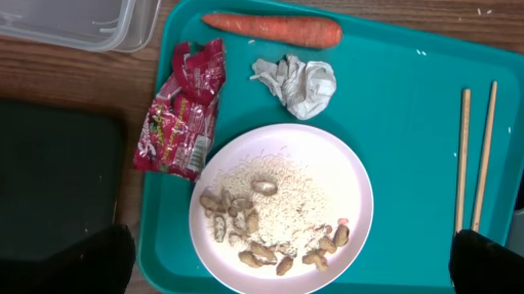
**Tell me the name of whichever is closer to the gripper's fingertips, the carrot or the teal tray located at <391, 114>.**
The carrot

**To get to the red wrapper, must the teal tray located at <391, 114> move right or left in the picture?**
Left

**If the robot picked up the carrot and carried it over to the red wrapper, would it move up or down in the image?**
Down

